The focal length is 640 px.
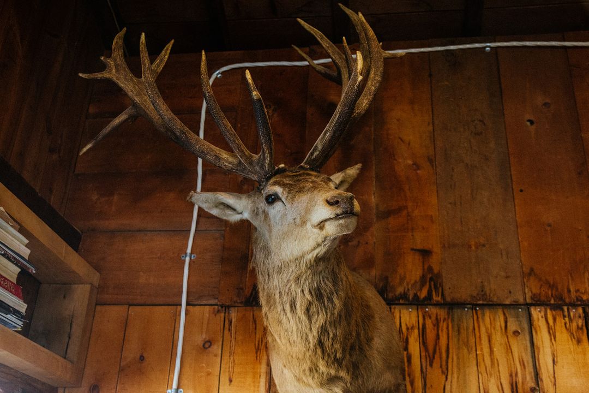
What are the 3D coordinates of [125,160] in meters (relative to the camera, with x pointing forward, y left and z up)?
(4.14, 1.09, 0.23)

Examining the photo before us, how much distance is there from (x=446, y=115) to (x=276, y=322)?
6.01 ft

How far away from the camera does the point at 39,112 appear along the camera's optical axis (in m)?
3.84

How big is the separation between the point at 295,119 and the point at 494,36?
1.44 m

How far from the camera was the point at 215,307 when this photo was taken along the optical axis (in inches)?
142

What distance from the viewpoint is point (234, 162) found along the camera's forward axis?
3109mm

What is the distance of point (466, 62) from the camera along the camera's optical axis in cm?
416

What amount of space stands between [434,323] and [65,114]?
103 inches

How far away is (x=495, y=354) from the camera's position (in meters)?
3.28

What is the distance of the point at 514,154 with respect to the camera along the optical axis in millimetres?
3814

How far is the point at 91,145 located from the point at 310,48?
172 centimetres

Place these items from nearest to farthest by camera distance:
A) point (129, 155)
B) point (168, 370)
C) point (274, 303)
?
point (274, 303)
point (168, 370)
point (129, 155)

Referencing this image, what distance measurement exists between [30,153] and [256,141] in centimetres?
133

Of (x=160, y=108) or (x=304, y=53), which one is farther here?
(x=304, y=53)

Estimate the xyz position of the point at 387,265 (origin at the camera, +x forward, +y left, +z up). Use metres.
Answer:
(3.58, -0.52, -0.38)

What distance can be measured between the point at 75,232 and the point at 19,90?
88 centimetres

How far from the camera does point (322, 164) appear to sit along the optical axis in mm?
3152

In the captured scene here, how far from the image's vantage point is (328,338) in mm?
2816

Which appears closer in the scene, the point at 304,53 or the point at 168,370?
the point at 168,370

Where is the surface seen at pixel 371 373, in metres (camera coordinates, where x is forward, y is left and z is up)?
(2.93, -0.35, -0.80)

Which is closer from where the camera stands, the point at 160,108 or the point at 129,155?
the point at 160,108

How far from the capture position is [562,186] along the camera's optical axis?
3.67 meters

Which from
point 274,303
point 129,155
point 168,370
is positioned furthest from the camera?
point 129,155
